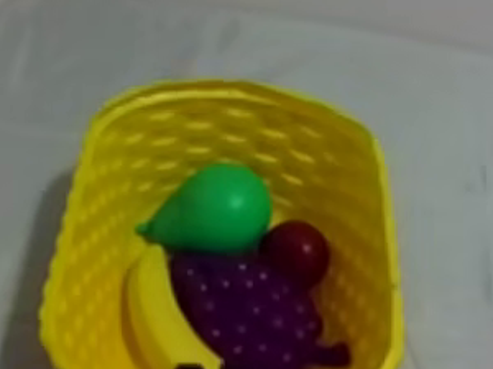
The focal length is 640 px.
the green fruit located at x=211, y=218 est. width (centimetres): 7.1
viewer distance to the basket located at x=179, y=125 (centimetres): 44.2
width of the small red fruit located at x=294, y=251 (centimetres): 4.7
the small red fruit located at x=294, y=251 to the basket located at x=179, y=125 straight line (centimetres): 11.8
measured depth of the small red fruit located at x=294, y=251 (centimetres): 42.4
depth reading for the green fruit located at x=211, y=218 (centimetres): 43.2
